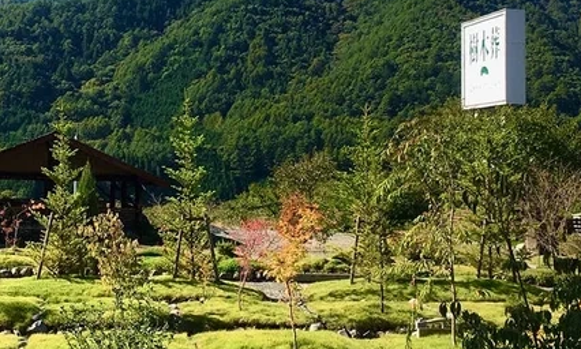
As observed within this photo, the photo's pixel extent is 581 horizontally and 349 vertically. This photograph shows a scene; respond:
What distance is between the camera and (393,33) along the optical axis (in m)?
78.5

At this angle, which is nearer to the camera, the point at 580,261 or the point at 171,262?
the point at 580,261

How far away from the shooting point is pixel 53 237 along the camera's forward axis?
17320 millimetres

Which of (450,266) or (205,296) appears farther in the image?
(205,296)

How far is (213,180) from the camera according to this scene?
60.1 m

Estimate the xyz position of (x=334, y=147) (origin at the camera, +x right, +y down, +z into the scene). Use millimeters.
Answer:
(3592, -2200, 60302)

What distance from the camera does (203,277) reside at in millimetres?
17056

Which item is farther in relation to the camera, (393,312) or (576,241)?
(576,241)

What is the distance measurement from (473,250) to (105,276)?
1305 cm

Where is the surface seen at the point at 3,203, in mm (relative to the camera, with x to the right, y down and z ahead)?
(-11426, 1175, 27479)

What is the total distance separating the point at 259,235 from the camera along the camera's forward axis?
51.4 feet

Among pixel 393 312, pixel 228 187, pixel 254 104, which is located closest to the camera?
pixel 393 312

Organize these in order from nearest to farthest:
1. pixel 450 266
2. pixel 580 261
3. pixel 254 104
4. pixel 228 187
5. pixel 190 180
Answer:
pixel 580 261 < pixel 450 266 < pixel 190 180 < pixel 228 187 < pixel 254 104

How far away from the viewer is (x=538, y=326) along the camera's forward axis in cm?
481

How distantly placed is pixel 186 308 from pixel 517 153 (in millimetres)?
7653

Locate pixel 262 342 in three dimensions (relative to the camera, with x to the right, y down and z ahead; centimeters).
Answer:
(-41, 242, 1030)

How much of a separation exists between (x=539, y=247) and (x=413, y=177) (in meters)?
13.5

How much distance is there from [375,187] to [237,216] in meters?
16.8

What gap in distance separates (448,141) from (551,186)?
1131 centimetres

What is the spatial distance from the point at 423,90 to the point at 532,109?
37260 millimetres

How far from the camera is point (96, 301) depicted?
1298 cm

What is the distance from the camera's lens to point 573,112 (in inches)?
2399

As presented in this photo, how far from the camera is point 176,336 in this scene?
11297mm
